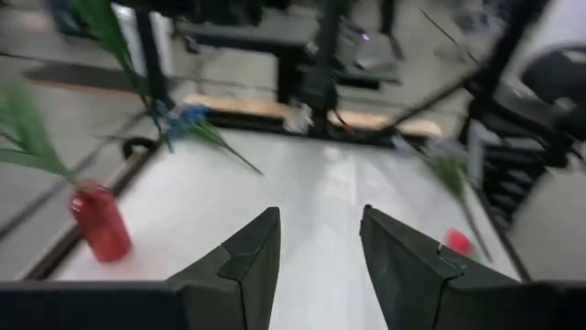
how much do we shift the wrist sideways to center the fingers on the red vase at column 94, row 211
Give it in m. -> left 0.285 metres
Along the line the hand is pointing, how far ahead of the fingertips does the red vase at column 94, row 211 lie, in m? -> around 0.258 metres
